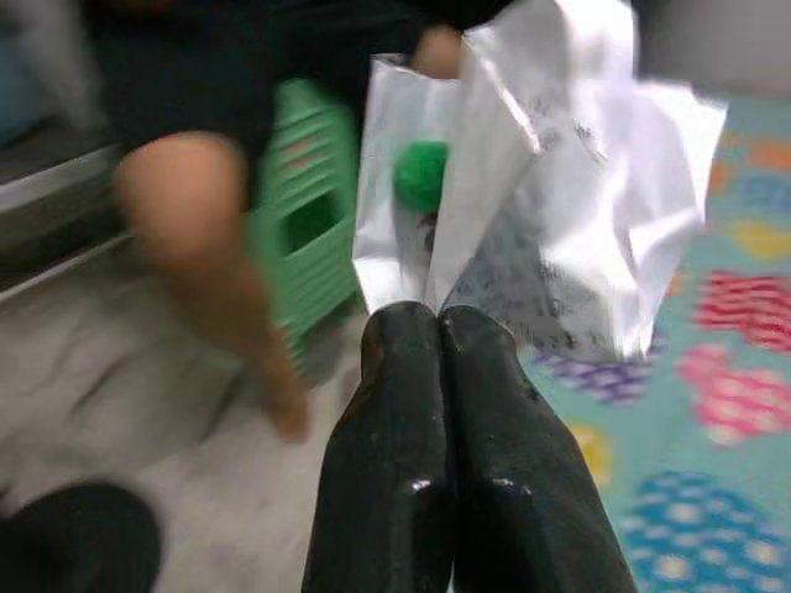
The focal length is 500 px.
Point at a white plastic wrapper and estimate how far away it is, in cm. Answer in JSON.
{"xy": [572, 210], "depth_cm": 10.6}
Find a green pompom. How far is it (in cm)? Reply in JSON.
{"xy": [418, 173], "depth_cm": 12.7}
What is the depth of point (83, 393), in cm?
101.2
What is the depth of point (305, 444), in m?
0.947
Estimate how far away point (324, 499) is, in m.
0.060
